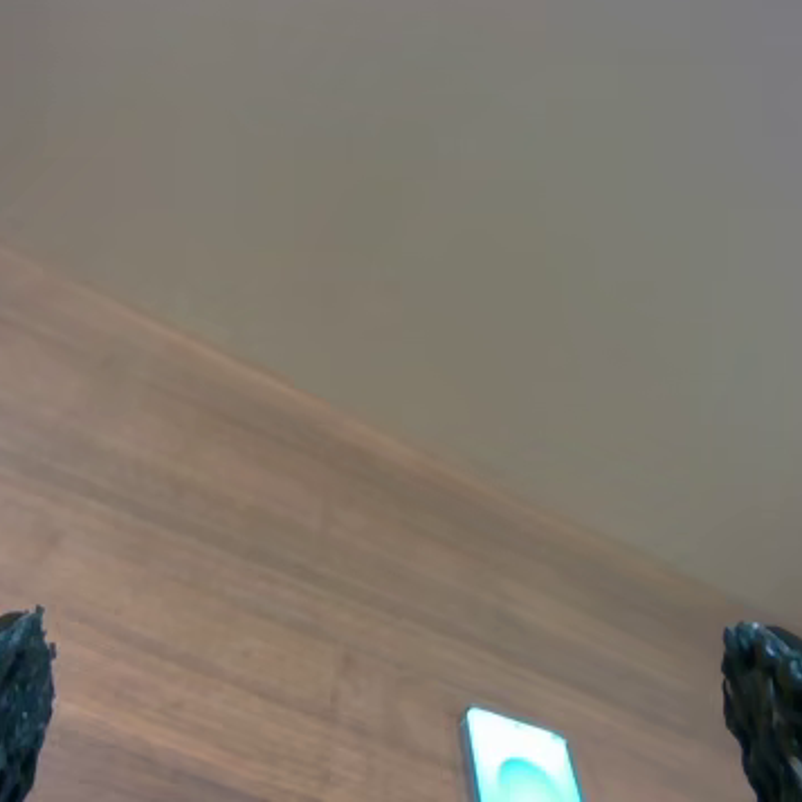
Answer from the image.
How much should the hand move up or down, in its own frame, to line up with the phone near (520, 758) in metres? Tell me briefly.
Just 0.277 m down.

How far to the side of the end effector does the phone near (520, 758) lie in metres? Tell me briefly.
0.063 m right.

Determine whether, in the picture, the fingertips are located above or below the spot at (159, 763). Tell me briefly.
The fingertips appear above the spot at (159, 763) in the picture.

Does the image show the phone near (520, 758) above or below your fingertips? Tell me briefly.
The phone near (520, 758) appears below the fingertips in the image.

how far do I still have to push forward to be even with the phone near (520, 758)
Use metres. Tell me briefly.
Estimated 0.199 m.

